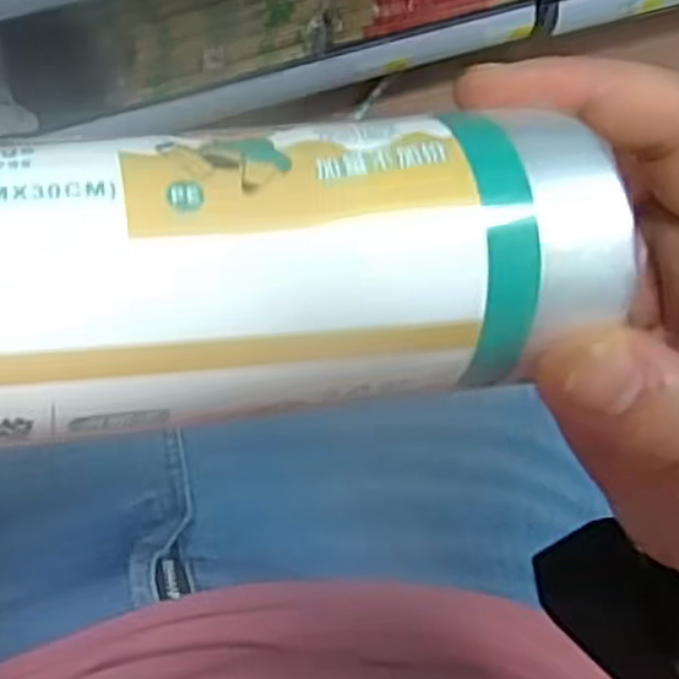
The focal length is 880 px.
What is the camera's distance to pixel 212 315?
5.71 inches

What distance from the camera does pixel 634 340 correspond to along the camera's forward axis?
17.2 centimetres

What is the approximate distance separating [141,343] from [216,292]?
15 mm

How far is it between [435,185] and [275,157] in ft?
0.093

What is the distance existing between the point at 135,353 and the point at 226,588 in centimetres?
29.0

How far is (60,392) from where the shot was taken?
0.141 meters

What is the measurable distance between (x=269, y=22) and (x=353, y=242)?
0.767 metres

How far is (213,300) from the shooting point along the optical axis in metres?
0.144

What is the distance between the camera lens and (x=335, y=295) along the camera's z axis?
15.1 cm

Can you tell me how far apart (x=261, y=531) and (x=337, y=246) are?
1.033 ft

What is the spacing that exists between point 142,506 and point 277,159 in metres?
0.331

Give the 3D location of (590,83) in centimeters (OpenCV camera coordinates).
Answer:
(4.9, -5.3, 18.9)

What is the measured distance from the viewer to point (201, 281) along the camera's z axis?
0.143m

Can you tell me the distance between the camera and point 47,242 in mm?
134

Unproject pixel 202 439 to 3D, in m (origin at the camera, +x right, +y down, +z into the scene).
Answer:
(-0.077, 0.053, 0.480)

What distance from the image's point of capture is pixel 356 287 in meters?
0.152

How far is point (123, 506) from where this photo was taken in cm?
44.8

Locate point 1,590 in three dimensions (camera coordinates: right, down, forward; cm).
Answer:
(-16.8, 12.4, 42.5)
